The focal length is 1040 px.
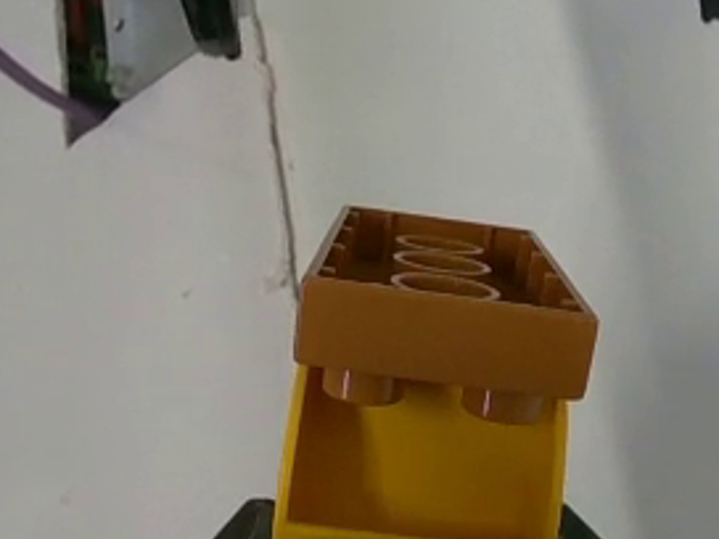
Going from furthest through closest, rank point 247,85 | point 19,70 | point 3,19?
point 3,19, point 19,70, point 247,85

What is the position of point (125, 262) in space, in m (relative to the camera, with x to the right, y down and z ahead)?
(-0.105, -0.002, 0.480)

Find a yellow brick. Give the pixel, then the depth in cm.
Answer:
(418,513), 11.5 cm

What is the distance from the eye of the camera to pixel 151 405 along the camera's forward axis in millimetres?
447

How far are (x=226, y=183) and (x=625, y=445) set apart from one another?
0.215 metres

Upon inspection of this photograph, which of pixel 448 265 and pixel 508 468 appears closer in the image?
pixel 508 468

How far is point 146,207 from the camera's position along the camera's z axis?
1.572 ft

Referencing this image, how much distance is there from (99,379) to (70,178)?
10.9 cm

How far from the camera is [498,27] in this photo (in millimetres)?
376

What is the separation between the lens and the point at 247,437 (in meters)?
0.406

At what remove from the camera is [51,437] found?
1.605 feet

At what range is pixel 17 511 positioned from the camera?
49.5 cm

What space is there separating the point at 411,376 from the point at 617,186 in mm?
236

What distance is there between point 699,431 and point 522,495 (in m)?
0.195

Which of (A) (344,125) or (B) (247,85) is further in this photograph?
(B) (247,85)

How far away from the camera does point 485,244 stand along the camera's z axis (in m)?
0.159

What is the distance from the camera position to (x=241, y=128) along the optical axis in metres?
0.449

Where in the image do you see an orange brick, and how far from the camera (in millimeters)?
[448, 302], 107 millimeters

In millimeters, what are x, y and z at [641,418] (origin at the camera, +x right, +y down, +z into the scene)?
(84, 45, 304)
